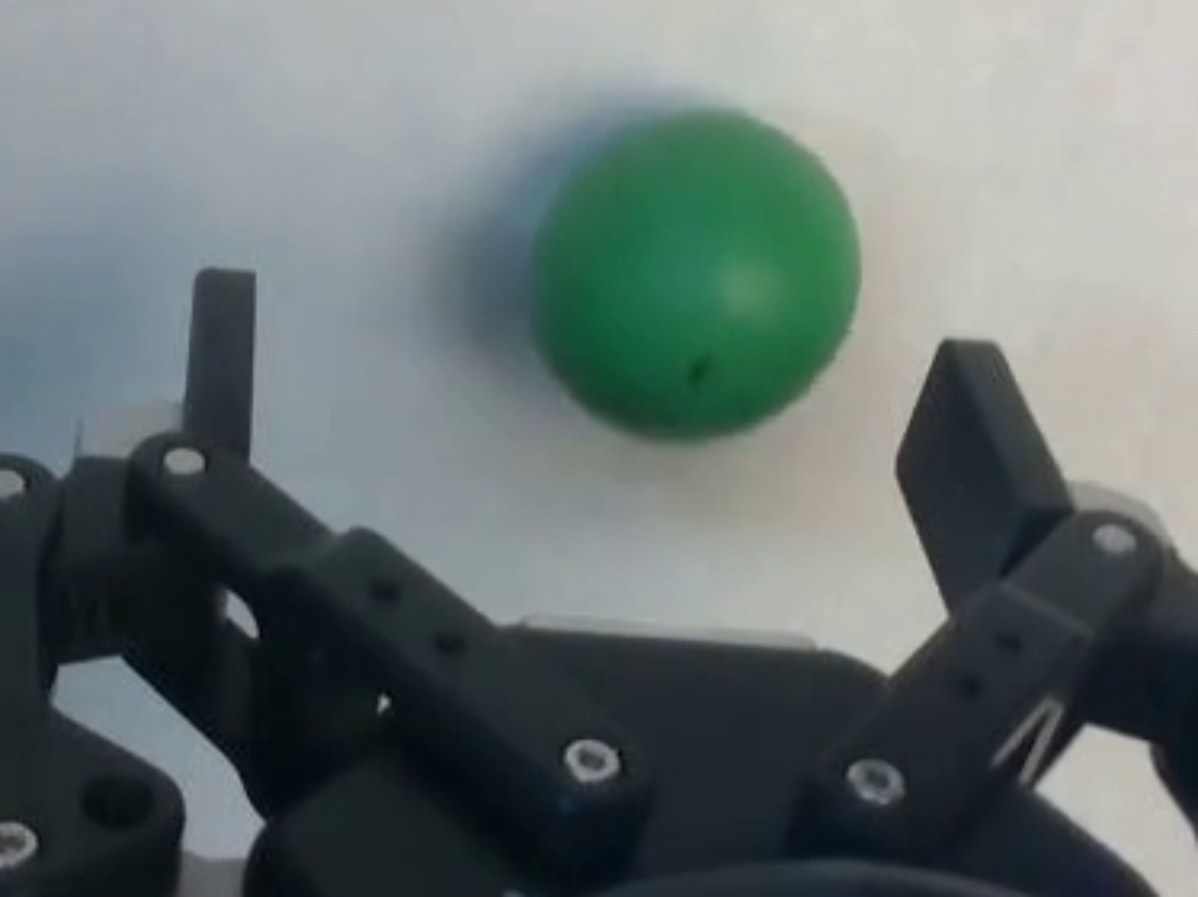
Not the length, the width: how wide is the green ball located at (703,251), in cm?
4.2

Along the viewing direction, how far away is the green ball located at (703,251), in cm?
24.6

